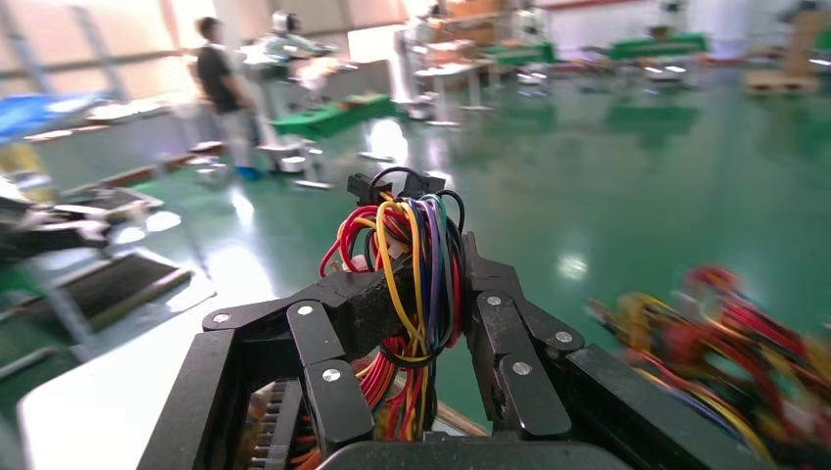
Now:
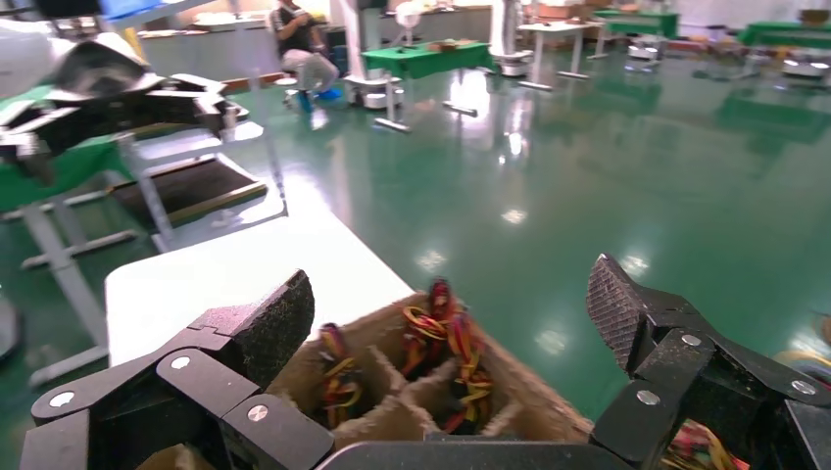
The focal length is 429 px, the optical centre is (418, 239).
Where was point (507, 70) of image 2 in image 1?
[415, 114]
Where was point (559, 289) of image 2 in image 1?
hidden
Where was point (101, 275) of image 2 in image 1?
[14, 402]
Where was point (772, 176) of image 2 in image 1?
[659, 169]
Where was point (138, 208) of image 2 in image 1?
[51, 321]
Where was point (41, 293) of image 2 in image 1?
out of view
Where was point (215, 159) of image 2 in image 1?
[132, 253]
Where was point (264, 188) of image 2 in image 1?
[188, 273]
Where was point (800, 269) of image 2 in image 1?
[696, 246]
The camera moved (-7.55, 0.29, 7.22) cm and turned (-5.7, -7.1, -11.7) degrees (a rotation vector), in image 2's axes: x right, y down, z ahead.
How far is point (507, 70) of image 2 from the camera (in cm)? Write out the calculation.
Same point in image 1: (415, 114)
Lens distortion: small
With the camera's turn undone = (415, 114) rotated by (5.7, 7.1, 11.7) degrees = (500, 72)
Disparity in x = 500 - 507 = -7 px, too small to triangulate
Estimated depth: about 569.0 cm
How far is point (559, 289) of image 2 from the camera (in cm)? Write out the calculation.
Same point in image 1: hidden, so can't triangulate
Estimated depth: about 201.8 cm
